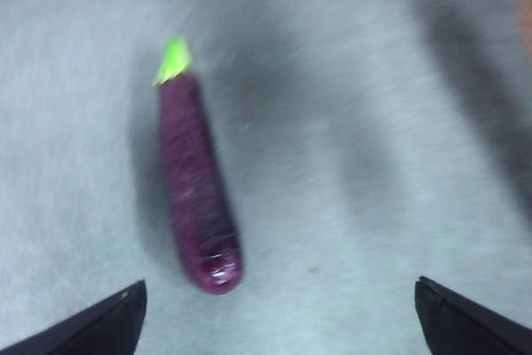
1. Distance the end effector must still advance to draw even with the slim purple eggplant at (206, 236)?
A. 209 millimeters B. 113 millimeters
B. 113 millimeters
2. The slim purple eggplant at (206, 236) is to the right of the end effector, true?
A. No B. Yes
A. No
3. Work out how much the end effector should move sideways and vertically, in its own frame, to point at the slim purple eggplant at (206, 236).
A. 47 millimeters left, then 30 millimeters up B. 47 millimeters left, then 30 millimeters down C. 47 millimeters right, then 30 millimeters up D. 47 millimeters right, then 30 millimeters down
B. 47 millimeters left, then 30 millimeters down
